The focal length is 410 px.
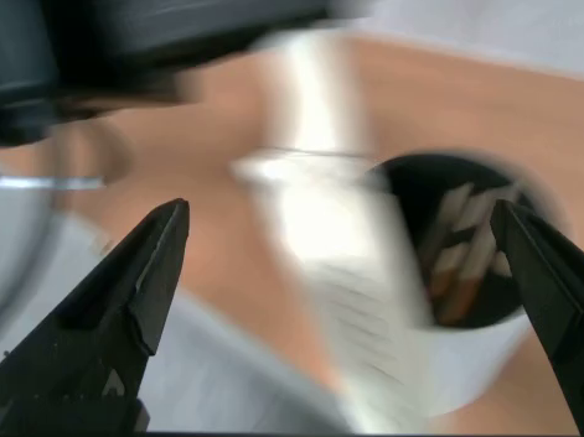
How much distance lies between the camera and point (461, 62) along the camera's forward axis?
2.305 feet

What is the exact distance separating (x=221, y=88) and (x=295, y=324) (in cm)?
56.9

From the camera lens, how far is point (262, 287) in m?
0.511

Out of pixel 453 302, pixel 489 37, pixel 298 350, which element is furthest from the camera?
pixel 489 37

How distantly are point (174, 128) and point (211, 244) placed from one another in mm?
321

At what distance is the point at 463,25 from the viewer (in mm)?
653

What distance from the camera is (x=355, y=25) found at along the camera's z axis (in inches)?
30.38

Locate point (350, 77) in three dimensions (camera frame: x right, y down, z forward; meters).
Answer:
(0.113, -0.272, 0.772)

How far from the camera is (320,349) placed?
1.450 ft

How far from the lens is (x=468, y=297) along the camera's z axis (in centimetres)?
24.4

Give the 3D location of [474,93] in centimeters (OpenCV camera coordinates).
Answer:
(31.0, -21.3, 66.8)

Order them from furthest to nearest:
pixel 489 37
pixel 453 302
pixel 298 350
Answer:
pixel 489 37, pixel 298 350, pixel 453 302

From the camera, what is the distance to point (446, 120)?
641mm

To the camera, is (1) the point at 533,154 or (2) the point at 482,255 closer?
(2) the point at 482,255

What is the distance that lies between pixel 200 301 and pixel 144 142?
15.56 inches

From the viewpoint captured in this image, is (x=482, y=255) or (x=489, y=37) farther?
(x=489, y=37)

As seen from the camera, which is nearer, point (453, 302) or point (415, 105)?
point (453, 302)

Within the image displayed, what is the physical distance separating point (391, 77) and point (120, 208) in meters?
0.533

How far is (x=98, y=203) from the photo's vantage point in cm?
69.2

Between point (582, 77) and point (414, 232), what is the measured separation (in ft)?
1.755

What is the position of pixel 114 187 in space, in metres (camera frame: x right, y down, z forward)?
(-0.304, -0.053, 0.709)

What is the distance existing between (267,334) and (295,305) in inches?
1.88

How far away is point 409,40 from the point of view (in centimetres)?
73.5
